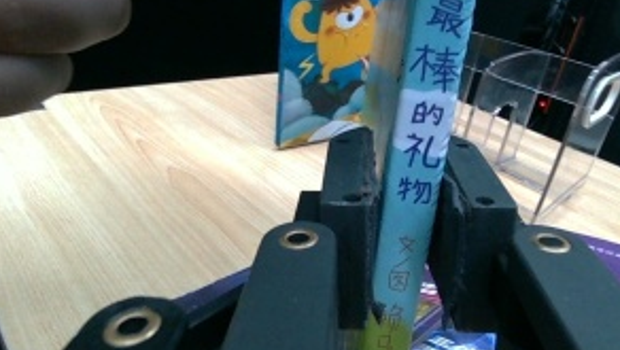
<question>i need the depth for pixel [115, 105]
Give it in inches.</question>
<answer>19.8 in</answer>
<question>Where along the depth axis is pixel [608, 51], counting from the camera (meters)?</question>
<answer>1.678 m</answer>
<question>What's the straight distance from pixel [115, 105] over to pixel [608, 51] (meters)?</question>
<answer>1.856 m</answer>
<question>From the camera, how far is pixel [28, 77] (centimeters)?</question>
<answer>11.7 cm</answer>
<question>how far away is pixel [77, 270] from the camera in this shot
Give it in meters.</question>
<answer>0.283 m</answer>
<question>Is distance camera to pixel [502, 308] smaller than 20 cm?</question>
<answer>Yep</answer>
